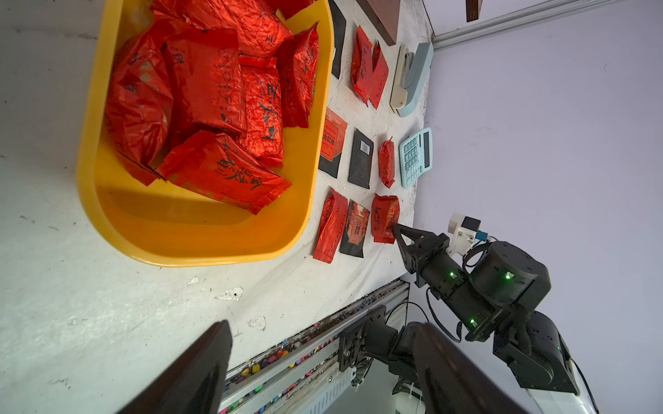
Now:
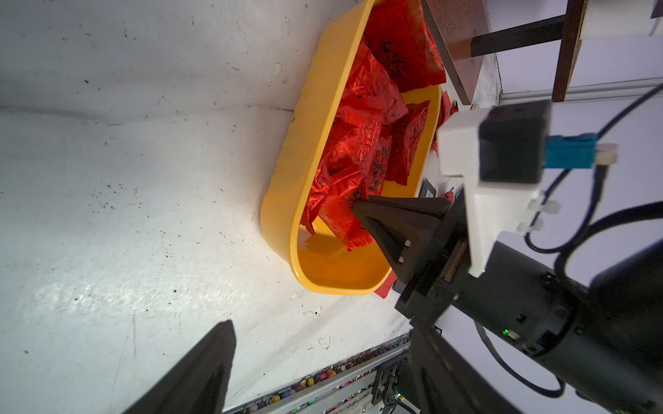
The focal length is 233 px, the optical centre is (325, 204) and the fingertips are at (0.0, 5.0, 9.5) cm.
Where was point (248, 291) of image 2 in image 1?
[108, 287]
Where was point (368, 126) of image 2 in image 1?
[222, 63]
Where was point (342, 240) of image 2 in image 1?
[239, 206]
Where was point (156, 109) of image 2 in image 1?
out of view
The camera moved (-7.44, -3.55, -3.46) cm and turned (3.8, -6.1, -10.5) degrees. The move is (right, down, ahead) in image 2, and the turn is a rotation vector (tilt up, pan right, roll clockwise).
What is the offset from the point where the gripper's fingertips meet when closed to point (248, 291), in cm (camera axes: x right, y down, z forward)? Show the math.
In image 1: (108, 287)
Lens distortion: small
Corrected for the turn = (108, 287) rotated by (-3.8, 6.1, 10.5) degrees = (135, 260)
Shift in x = 135 − 248 = -113 px
Pixels from centre = 135 − 325 = -190 px
Depth = (focal length × move right − pixels from centre × move ahead) / shift = (233 × (-7.44) − (-190) × (-3.46)) / (-113) = (-1733.52 − 657.4) / (-113) = -2390.92 / (-113) = 21.2 cm
Right of the camera ≈ -7.0 cm
Down from the camera ≈ 7.5 cm
From the fingertips = (right, down, depth) − fingertips = (-7.0, 7.5, 21.2) − (0.0, 5.0, 9.5) = (-7.0, 2.5, 11.7) cm
Between the fingers? no
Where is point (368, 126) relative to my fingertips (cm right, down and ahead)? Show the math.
In image 1: (222, 63)
Lens distortion: small
Corrected for the turn = (222, 63) rotated by (-3.8, 6.1, 10.5) degrees = (277, 75)
Shift in x = 277 − 368 = -91 px
Pixels from centre = 277 − 325 = -48 px
Depth = (focal length × move right − pixels from centre × move ahead) / shift = (233 × (-7.44) − (-48) × (-3.46)) / (-91) = (-1733.52 − 166.08) / (-91) = -1899.6 / (-91) = 20.9 cm
Right of the camera ≈ 3.9 cm
Down from the camera ≈ -6.5 cm
From the fingertips = (right, down, depth) − fingertips = (3.9, -6.5, 20.9) − (0.0, 5.0, 9.5) = (3.9, -11.5, 11.4) cm
Between the fingers? no
